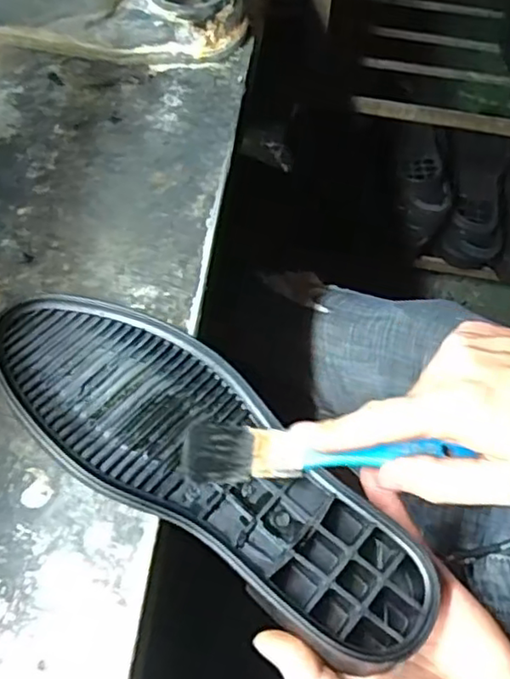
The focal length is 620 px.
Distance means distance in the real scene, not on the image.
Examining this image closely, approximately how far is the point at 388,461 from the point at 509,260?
2.638 ft

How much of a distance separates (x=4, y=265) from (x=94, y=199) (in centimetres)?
7.3

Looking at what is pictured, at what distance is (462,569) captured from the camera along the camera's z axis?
0.448 m

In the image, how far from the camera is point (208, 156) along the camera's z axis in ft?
1.427

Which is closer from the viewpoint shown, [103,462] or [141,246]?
[103,462]

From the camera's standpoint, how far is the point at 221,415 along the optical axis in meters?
0.371

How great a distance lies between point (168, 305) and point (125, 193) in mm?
91

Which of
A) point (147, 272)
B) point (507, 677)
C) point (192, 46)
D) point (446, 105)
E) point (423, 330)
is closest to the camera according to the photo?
point (507, 677)

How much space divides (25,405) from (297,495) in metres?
0.159

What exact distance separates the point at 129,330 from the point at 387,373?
0.258m

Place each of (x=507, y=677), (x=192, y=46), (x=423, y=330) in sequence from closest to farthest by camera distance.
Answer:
(x=507, y=677) < (x=192, y=46) < (x=423, y=330)

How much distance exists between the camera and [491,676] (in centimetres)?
32.5

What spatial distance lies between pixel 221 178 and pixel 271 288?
21.5 centimetres

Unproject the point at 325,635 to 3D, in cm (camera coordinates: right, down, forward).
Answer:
(3.5, 14.4, 31.7)

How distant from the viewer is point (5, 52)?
47.5 centimetres

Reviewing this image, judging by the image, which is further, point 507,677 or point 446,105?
point 446,105

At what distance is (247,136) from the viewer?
1.346 m

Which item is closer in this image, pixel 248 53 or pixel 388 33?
pixel 248 53

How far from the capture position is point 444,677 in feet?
1.079

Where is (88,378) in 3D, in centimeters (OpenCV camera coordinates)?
(-9.5, 2.1, 36.8)

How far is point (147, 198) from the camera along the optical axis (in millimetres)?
424

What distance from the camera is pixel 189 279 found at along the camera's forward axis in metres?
0.403

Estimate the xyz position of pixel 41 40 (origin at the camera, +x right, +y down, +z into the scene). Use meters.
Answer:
(-0.162, -0.229, 0.467)
